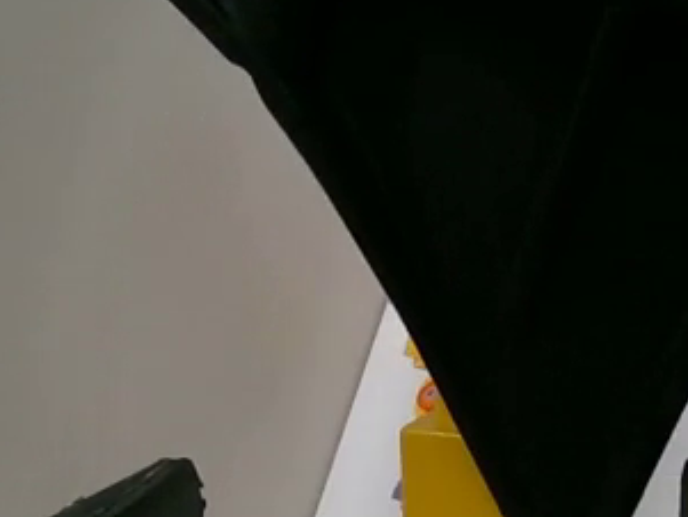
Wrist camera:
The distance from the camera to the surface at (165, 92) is 0.489 meters.
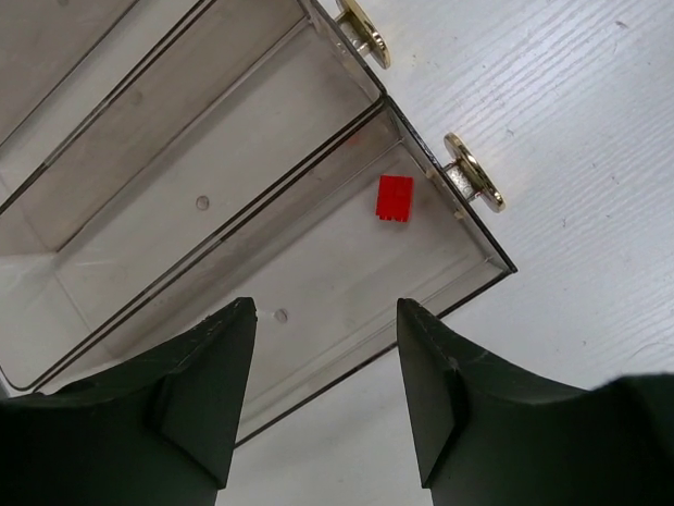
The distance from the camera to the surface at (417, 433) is 0.111 meters.
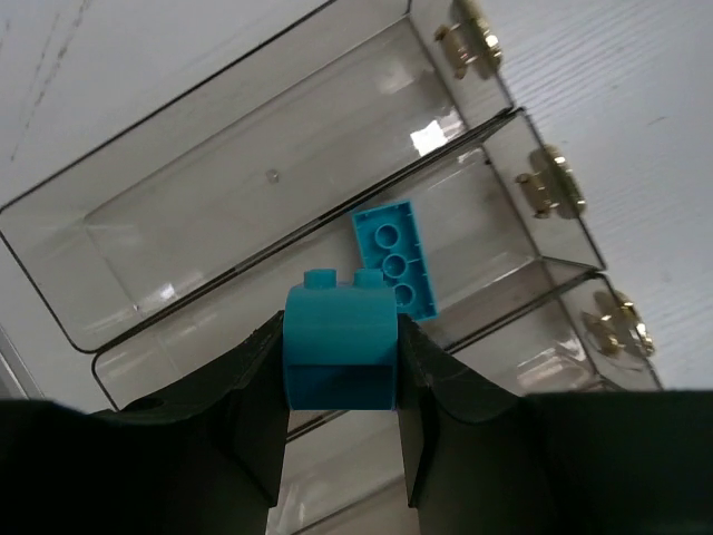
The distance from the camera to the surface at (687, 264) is 0.250 meters.
